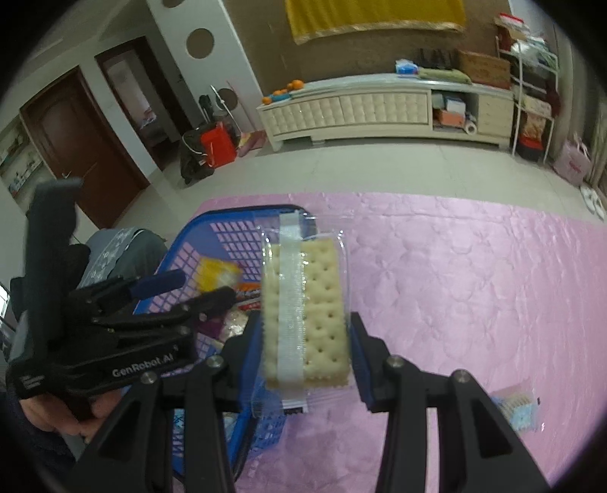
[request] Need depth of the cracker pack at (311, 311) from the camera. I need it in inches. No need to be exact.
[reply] 4in.
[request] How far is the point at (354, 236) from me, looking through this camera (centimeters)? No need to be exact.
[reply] 34cm.
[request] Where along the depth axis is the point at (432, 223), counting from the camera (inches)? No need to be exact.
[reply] 12in.
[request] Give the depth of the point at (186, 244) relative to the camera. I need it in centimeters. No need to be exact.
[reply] 27cm.
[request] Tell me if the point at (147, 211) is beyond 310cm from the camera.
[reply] No.
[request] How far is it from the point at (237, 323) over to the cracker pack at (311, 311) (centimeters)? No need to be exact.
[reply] 19cm.
